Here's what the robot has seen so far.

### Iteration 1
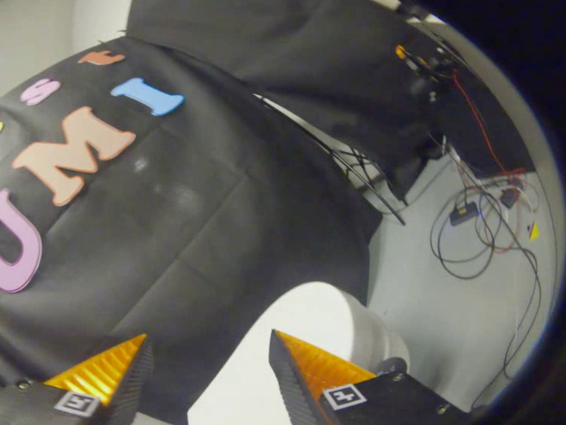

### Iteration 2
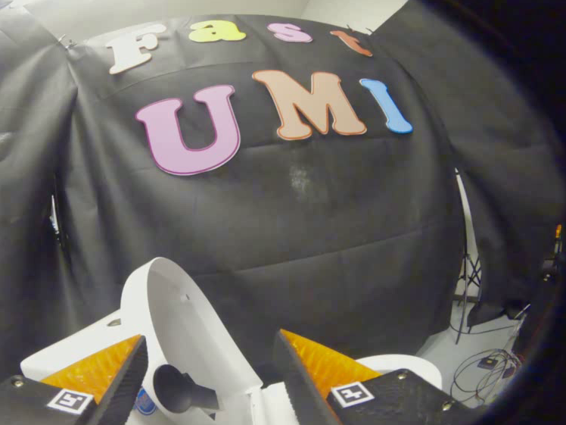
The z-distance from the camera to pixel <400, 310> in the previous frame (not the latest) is 29 in.
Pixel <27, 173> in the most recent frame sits 14 in from the camera.
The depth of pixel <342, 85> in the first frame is 35 in.
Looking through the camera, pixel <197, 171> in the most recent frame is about 26 in away.
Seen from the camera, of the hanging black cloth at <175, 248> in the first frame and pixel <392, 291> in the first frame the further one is pixel <392, 291> in the first frame.
